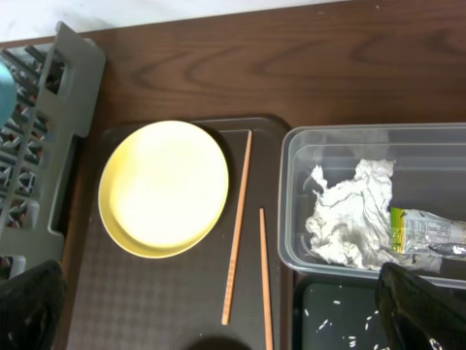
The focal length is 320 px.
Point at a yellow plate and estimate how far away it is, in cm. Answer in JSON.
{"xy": [164, 178], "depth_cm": 43.6}
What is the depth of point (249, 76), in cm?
45.2
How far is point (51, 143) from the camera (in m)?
0.436
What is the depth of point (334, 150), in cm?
34.1
